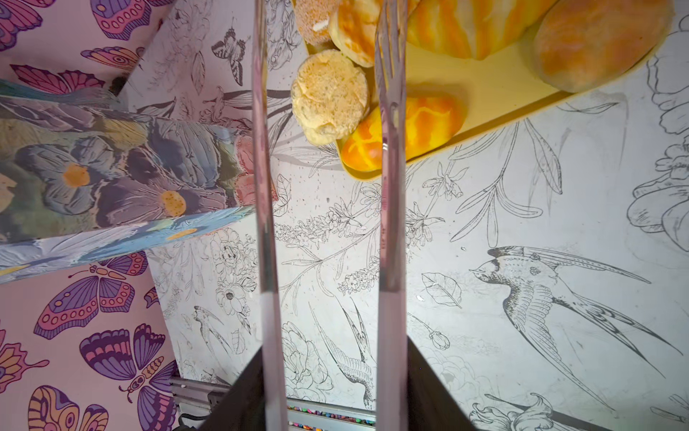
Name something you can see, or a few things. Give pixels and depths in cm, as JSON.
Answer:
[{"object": "yellow tray", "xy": [484, 93], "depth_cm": 22.5}]

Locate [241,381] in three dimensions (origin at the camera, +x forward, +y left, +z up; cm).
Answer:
(7.0, 2.8, -4.6)

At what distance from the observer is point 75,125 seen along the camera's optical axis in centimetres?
21.2

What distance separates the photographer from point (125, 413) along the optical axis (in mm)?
614

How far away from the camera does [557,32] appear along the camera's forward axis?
0.562 feet

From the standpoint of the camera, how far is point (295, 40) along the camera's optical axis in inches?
12.84

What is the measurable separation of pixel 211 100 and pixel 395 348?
48.7cm

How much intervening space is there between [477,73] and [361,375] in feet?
1.231

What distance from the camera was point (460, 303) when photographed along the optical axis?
0.266 meters

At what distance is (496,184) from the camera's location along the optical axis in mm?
234

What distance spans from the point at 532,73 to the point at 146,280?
94.0 cm

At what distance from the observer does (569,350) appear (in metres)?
0.223

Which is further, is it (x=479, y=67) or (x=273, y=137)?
(x=273, y=137)

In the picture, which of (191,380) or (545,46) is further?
(191,380)

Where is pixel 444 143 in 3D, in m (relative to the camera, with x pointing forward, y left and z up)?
(0.236, -0.103, 0.062)

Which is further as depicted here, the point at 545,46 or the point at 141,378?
the point at 141,378

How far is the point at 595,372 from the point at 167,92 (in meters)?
0.745

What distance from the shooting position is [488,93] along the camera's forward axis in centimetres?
22.3
